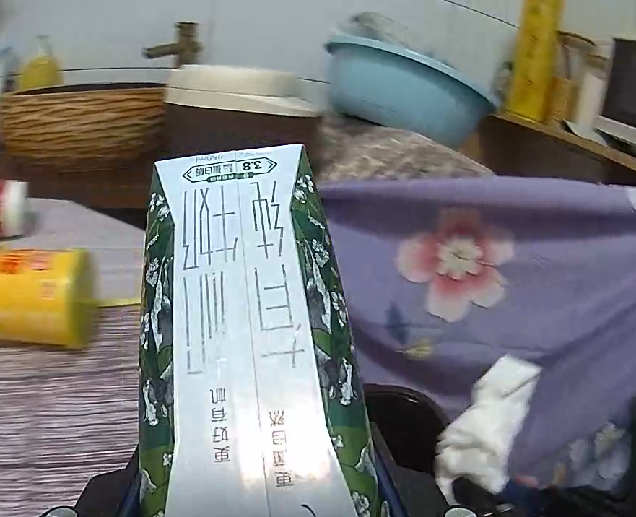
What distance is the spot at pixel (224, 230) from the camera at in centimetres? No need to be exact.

12 centimeters

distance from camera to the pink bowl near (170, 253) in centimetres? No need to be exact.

Not in view

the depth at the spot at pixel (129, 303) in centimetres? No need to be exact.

34 centimeters

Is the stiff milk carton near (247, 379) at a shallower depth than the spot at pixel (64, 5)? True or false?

True

